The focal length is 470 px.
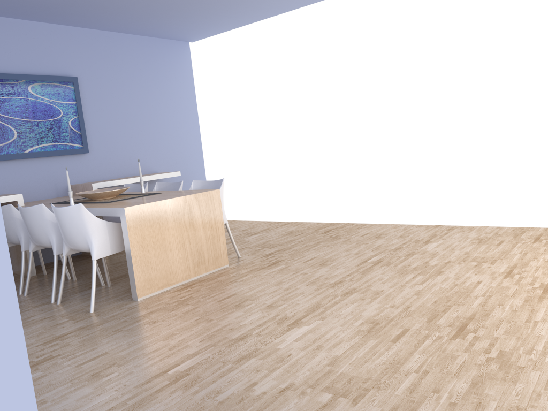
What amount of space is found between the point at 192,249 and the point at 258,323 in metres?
1.32

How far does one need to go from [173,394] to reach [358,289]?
5.22 feet

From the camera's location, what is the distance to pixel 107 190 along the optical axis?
475cm

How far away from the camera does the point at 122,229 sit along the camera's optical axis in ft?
11.7

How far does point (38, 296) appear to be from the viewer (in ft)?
13.2

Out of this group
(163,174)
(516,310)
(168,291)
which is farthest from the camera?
(163,174)

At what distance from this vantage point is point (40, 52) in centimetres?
535

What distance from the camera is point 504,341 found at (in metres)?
2.31

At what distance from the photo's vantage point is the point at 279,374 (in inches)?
87.3

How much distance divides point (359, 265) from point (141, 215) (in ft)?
5.92

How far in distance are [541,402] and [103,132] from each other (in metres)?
5.48

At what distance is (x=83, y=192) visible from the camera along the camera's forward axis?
15.1ft

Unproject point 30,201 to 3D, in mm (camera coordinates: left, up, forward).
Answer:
(2698, 44, 5253)

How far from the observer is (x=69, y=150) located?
5.53 metres

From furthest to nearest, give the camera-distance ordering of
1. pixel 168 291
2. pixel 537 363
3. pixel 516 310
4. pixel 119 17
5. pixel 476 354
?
pixel 119 17
pixel 168 291
pixel 516 310
pixel 476 354
pixel 537 363

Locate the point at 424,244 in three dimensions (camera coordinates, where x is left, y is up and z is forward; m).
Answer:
(-1.40, -0.36, 4.42)

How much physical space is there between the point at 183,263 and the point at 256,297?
855mm

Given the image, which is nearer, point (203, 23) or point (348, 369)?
point (348, 369)

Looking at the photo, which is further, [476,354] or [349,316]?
[349,316]

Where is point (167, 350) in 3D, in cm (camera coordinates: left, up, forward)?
(59, -80, 262)

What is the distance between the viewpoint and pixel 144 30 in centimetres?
617

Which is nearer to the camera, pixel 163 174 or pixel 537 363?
pixel 537 363

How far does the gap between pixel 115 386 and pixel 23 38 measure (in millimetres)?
4451
